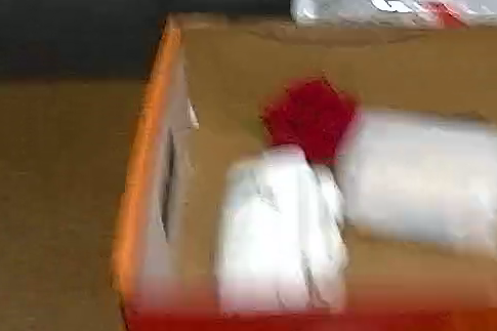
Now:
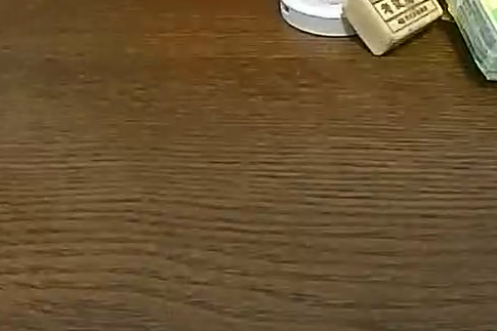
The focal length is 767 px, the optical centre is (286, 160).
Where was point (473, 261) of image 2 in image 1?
out of view
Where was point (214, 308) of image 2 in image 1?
out of view
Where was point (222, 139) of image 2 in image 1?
out of view
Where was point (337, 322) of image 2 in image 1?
out of view
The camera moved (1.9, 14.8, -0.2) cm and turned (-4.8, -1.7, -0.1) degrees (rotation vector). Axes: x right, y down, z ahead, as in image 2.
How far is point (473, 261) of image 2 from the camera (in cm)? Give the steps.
Same point in image 1: out of view, so can't triangulate
Estimated depth ≈ 18.4 cm
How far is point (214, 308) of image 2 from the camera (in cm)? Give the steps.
Same point in image 1: out of view, so can't triangulate
Estimated depth ≈ 17.3 cm
